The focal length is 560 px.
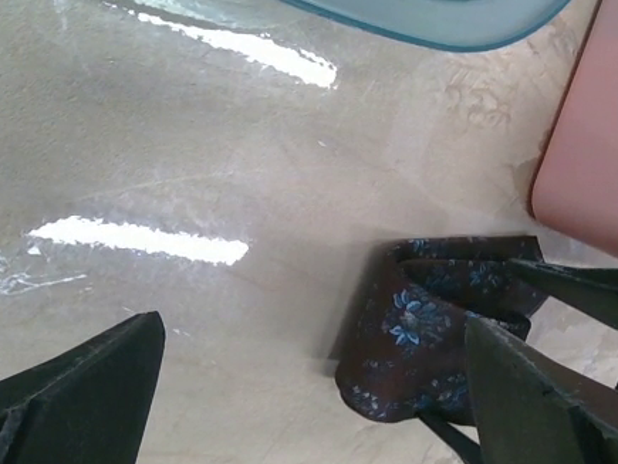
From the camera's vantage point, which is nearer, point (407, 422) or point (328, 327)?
point (328, 327)

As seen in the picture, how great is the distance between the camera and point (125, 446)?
0.404ft

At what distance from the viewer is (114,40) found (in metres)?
0.19

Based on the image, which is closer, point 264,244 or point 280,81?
point 280,81

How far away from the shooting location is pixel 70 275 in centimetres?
20.8

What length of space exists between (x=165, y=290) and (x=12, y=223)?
0.06 metres

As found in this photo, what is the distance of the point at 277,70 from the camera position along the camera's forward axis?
8.77 inches

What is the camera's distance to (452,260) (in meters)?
0.30

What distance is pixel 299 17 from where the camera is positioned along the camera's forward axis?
0.722 feet

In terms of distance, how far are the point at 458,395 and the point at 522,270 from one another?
3.03 inches

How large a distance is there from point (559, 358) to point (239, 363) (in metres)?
0.27

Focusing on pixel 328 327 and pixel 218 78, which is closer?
pixel 218 78

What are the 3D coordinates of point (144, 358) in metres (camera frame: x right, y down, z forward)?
(-0.039, 0.030, 0.134)

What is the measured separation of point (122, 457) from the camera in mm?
122

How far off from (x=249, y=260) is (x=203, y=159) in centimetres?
5.0

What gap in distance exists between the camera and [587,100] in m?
0.30

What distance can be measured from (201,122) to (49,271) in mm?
77

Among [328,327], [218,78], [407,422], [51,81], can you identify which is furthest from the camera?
[407,422]

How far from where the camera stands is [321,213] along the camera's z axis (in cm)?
25.6

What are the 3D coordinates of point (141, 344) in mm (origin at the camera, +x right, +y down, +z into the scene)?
(-39, 26, 132)

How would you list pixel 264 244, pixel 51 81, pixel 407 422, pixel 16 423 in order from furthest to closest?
pixel 407 422 → pixel 264 244 → pixel 51 81 → pixel 16 423

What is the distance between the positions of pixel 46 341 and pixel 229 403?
0.09 meters

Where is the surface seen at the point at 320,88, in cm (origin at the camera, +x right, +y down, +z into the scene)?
(0.5, -6.1, 23.5)
